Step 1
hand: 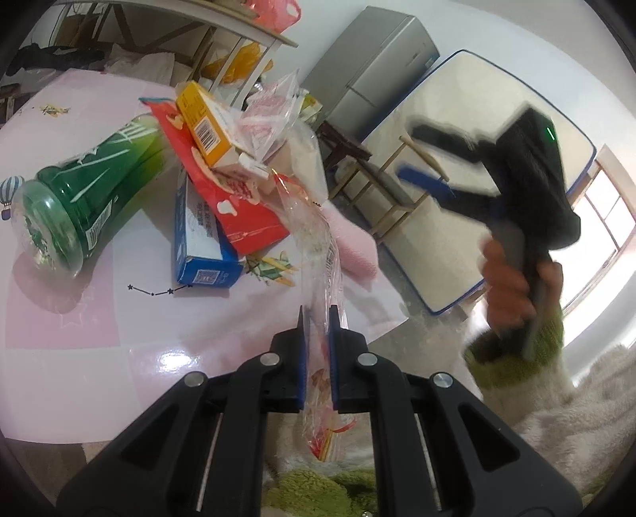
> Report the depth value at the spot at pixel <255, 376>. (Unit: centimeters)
6.8 cm, roughly.
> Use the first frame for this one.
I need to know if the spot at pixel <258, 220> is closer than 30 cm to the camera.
yes
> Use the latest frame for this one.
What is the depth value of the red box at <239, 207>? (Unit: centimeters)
The camera is 19.8 cm from the red box at <239, 207>.
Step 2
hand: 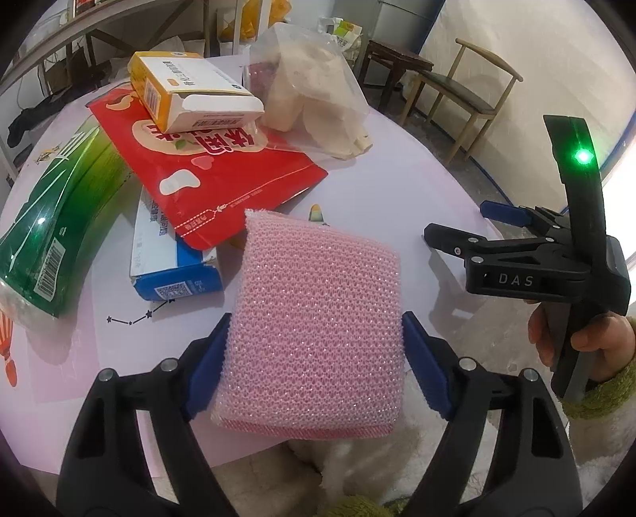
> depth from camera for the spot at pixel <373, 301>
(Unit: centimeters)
I'd estimate 10.9 cm.
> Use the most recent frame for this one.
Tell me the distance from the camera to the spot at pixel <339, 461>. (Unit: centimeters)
That's 13.1 cm.
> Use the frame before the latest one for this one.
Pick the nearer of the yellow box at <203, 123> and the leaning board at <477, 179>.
The yellow box is closest.
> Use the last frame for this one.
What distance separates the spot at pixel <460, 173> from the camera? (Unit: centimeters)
It's about 113.7 cm away.
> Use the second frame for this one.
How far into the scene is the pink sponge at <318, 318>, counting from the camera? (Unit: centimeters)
Its depth is about 10.0 cm.
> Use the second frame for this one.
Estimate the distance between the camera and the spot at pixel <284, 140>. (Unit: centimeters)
About 19.3 cm from the camera.
